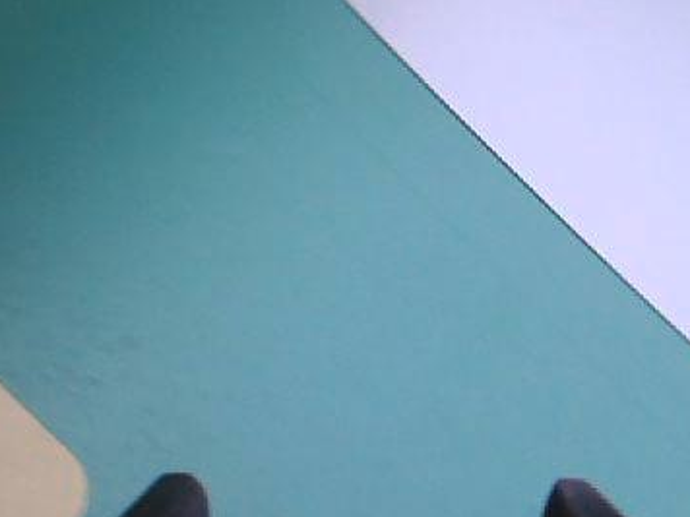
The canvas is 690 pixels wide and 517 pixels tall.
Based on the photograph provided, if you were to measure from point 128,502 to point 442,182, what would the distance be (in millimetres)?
220

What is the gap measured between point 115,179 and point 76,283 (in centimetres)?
5.1

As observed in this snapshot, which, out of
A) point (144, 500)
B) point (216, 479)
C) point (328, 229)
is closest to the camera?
point (144, 500)

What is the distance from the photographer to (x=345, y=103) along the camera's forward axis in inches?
18.88

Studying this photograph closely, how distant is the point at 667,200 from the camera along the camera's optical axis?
532mm

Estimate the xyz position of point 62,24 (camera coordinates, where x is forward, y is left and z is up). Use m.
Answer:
(0.431, 0.124, 0.103)

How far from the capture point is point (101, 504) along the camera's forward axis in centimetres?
37.0

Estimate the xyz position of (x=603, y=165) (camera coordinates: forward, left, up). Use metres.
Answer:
(0.530, -0.143, 0.051)

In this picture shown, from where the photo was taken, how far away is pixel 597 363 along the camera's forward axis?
48.7cm

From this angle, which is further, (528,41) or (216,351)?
(528,41)

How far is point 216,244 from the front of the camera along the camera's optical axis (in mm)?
425

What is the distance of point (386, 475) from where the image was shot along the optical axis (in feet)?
1.379

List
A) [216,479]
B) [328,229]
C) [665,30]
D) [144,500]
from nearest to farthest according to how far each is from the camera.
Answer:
[144,500]
[216,479]
[328,229]
[665,30]

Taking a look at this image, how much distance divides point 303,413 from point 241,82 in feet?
0.527

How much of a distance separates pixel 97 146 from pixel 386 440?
181mm

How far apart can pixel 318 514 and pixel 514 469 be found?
0.333 ft

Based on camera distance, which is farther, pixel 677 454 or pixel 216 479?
pixel 677 454

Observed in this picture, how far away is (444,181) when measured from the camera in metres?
0.487

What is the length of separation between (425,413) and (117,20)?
0.228 metres

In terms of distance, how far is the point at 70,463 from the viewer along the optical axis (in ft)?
1.181

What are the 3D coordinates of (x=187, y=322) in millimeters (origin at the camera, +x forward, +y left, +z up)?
(408, 67, -27)

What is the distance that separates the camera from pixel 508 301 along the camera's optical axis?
0.478 m

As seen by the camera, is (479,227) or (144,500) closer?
(144,500)
